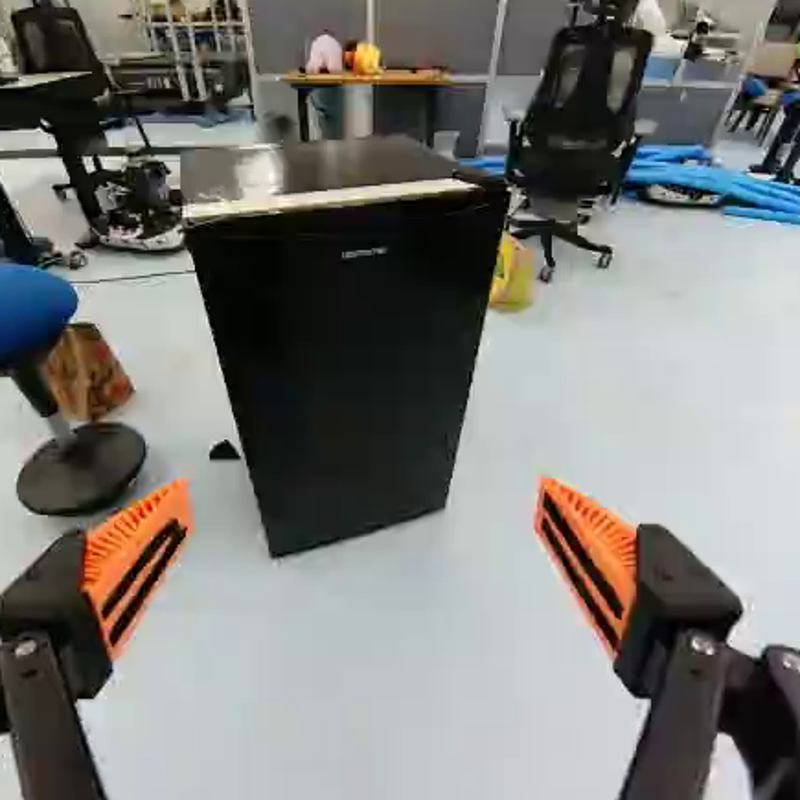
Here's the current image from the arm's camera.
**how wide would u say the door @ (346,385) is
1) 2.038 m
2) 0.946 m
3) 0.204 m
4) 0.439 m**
4

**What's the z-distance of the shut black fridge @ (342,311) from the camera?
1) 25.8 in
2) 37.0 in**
1

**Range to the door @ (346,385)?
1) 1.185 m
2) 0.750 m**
2

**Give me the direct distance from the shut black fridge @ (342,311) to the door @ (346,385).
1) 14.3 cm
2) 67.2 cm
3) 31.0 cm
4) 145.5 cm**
1

